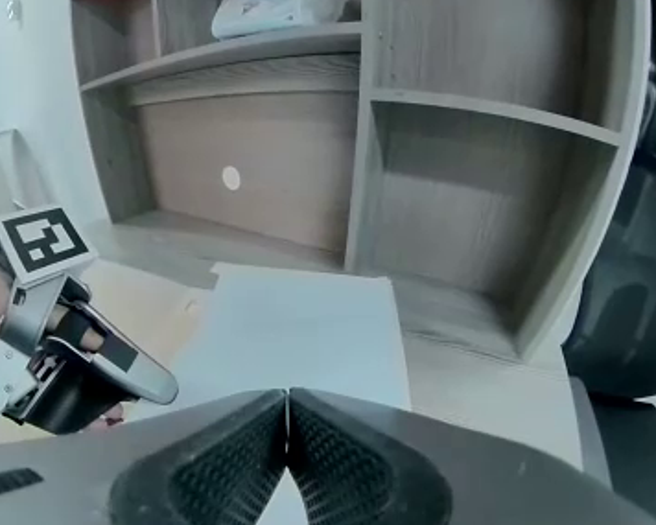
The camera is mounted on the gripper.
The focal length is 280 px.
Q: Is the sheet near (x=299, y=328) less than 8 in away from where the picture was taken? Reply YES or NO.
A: NO.
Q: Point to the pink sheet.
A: No pink sheet in view.
